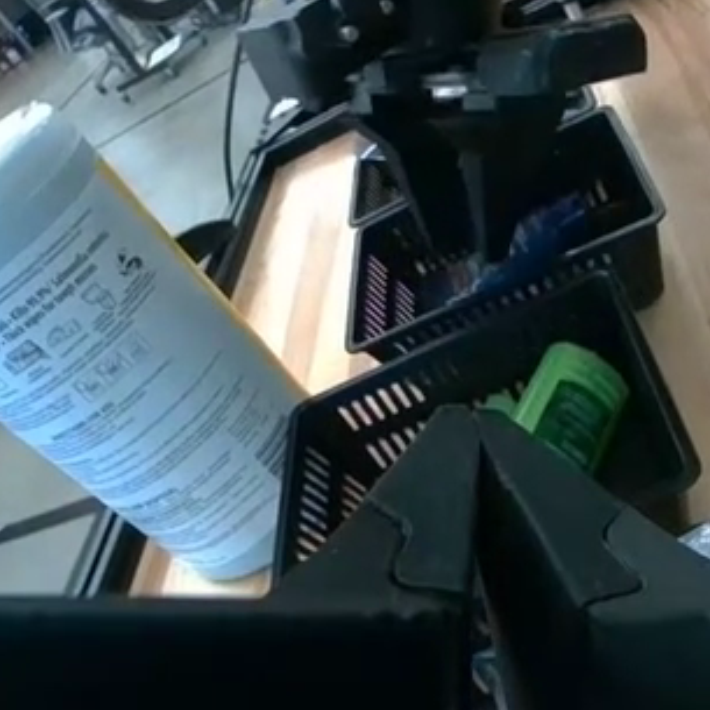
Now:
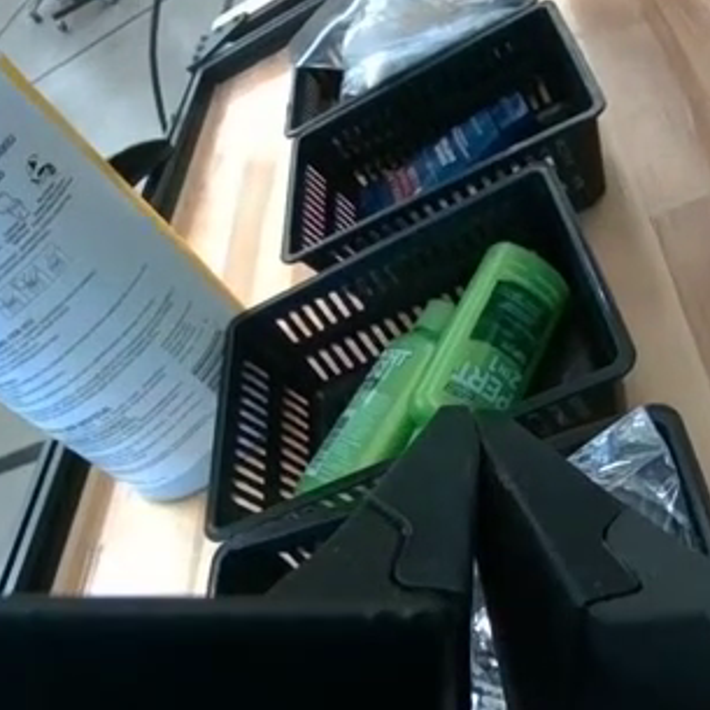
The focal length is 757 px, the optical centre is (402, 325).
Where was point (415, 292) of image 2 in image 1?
[476, 386]
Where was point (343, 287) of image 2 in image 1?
[405, 379]
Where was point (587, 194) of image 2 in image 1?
[646, 294]
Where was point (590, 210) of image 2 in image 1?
[649, 310]
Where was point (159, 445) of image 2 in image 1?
[220, 526]
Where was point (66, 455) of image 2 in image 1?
[125, 528]
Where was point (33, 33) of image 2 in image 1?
[98, 104]
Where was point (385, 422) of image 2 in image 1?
hidden
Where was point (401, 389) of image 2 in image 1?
hidden
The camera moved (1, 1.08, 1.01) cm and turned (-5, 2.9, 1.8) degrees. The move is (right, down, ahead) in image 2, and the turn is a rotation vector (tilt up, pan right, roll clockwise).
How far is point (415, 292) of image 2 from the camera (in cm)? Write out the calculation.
Same point in image 1: (476, 386)
Lens distortion: small
With the camera's turn undone = (476, 386) rotated by (5, -2.9, -1.8) degrees = (438, 318)
Disparity in y = 318 - 292 = 26 px
Pixels from centre = 318 - 325 = -7 px
Depth = (focal length * move down - pixels from centre * move ahead) / disparity = (757 * 1.08 - (-7) * 1.01) / 26 = (817.56 - (-7.07)) / 26 = 824.63 / 26 = 31.7 cm
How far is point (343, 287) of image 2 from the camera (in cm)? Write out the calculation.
Same point in image 1: (405, 379)
Lens distortion: small
With the camera's turn undone = (405, 379) rotated by (5, -2.9, -1.8) degrees = (367, 313)
Disparity in y = 313 - 287 = 26 px
Pixels from centre = 313 - 325 = -12 px
Depth = (focal length * move down - pixels from centre * move ahead) / disparity = (757 * 1.08 - (-12) * 1.01) / 26 = (817.56 - (-12.12)) / 26 = 829.68 / 26 = 31.9 cm
